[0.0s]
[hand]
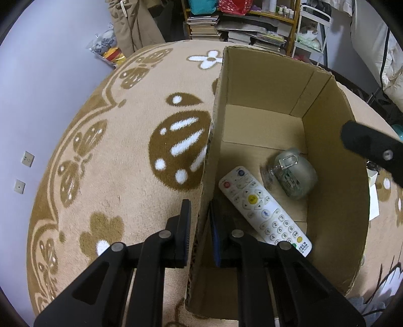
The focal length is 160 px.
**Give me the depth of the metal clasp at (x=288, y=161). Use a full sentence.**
Relative to the camera, the metal clasp at (x=288, y=161) sits at a depth of 6.0 inches.

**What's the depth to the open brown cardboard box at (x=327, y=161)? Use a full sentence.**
From the lens, the open brown cardboard box at (x=327, y=161) is about 5.6 inches away.

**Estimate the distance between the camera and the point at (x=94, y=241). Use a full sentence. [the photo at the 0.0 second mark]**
The depth of the point at (x=94, y=241) is 7.2 inches.

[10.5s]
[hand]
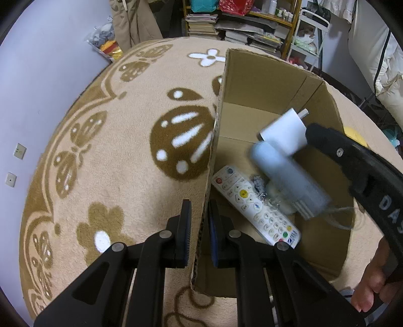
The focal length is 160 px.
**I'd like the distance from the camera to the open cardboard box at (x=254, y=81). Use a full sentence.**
The camera is separated from the open cardboard box at (x=254, y=81) by 7.4 inches.

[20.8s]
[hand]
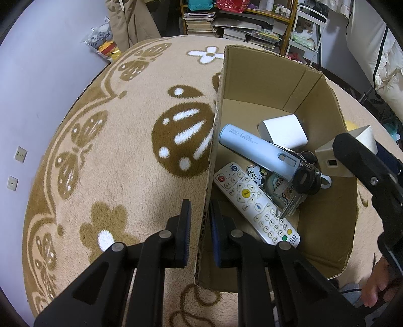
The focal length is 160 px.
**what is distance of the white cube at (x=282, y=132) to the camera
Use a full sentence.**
In camera coordinates, the white cube at (x=282, y=132) has a depth of 7.5 inches.

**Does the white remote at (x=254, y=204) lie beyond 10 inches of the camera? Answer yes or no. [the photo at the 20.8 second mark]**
no

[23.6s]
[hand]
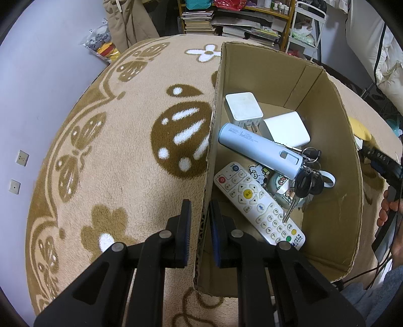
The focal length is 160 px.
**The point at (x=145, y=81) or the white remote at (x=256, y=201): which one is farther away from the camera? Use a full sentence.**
Between the point at (x=145, y=81) and the white remote at (x=256, y=201), the one lying at greater depth is the point at (x=145, y=81).

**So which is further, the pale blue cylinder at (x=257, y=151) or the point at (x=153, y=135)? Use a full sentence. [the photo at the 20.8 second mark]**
Between the point at (x=153, y=135) and the pale blue cylinder at (x=257, y=151), the one that lies farther from the camera is the point at (x=153, y=135).

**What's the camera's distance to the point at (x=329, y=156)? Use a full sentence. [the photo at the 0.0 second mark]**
The point at (x=329, y=156) sits 5.4 inches from the camera.

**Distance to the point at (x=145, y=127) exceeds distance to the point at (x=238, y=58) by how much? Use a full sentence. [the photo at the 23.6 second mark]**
From the camera, the point at (x=145, y=127) is more distant than the point at (x=238, y=58) by 2.9 inches.

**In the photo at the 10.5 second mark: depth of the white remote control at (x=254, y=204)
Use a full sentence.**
The depth of the white remote control at (x=254, y=204) is 7.1 inches.

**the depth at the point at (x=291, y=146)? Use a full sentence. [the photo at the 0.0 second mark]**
The estimated depth of the point at (x=291, y=146) from the camera is 7.9 inches.

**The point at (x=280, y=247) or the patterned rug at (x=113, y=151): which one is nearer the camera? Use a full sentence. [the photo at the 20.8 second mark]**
Between the point at (x=280, y=247) and the patterned rug at (x=113, y=151), the one that comes first in depth is the point at (x=280, y=247).

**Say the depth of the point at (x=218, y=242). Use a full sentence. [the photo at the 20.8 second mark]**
The photo places the point at (x=218, y=242) at a depth of 2.9 inches.

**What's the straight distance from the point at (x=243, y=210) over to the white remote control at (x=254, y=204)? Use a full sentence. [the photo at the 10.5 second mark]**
The segment joining the point at (x=243, y=210) and the white remote control at (x=254, y=204) has a length of 0.7 inches.

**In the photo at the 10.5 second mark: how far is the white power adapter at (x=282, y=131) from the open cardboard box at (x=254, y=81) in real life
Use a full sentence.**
Measured point to point, the open cardboard box at (x=254, y=81) and the white power adapter at (x=282, y=131) are 3.2 inches apart.

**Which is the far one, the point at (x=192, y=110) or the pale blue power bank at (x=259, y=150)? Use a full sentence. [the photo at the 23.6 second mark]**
Between the pale blue power bank at (x=259, y=150) and the point at (x=192, y=110), the one that lies farther from the camera is the point at (x=192, y=110).

